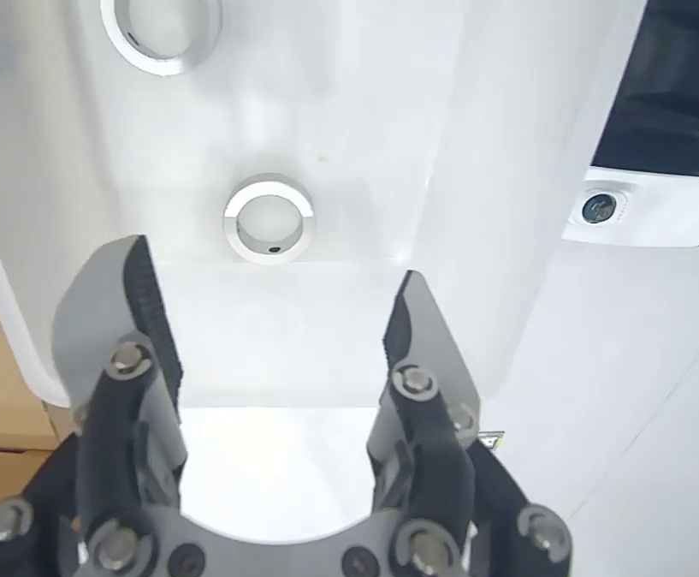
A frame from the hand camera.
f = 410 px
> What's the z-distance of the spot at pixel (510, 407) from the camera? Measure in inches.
58.2 inches
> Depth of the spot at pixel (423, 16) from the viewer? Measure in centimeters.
18.3 centimeters
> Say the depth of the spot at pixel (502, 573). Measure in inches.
2.8 inches
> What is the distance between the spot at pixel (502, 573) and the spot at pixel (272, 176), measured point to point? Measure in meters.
0.183 meters
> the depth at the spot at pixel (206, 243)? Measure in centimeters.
22.6 centimeters
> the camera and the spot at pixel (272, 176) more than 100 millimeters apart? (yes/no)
Yes
